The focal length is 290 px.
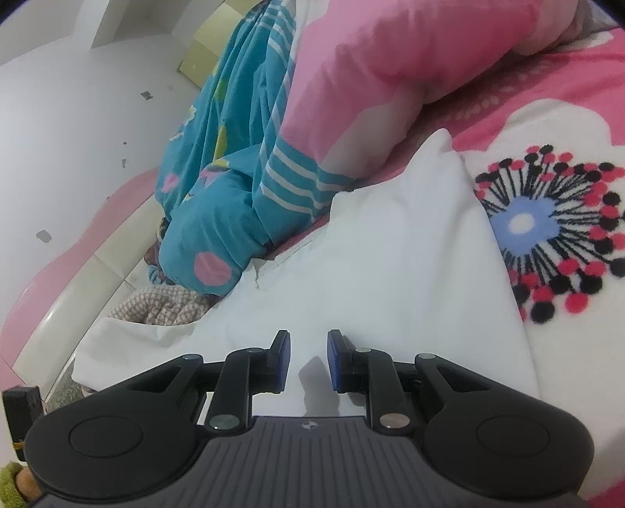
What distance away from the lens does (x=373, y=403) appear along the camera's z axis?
6.4cm

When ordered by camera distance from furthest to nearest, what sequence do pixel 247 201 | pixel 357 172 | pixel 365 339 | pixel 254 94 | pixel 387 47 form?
pixel 254 94
pixel 247 201
pixel 357 172
pixel 387 47
pixel 365 339

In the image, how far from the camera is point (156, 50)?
1.594m

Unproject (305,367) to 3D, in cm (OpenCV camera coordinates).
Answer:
(-0.4, 5.8, 16.1)

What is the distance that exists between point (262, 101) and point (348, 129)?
195 millimetres

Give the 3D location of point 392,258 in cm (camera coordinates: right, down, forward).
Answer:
(5.0, -0.5, 17.9)

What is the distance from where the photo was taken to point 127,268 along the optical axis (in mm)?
1051

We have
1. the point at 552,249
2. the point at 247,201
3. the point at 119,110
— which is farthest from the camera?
the point at 119,110

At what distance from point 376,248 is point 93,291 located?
1.177 metres

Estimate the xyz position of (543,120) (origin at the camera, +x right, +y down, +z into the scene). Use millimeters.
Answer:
(166, -105, 140)

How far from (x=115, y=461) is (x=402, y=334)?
0.130 m

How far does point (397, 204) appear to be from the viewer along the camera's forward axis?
0.213m

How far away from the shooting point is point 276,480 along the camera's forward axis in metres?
0.041

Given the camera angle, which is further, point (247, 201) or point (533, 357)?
point (247, 201)

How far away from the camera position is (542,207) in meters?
0.114

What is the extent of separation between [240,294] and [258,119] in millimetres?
284

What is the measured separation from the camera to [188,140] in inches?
23.56

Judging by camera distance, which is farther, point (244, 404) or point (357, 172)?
point (357, 172)

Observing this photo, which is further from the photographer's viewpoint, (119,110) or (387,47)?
(119,110)

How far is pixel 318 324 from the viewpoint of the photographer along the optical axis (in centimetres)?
18.5

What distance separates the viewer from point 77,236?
0.987 metres

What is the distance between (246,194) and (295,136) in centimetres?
12.5

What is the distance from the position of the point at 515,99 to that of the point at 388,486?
0.286 metres
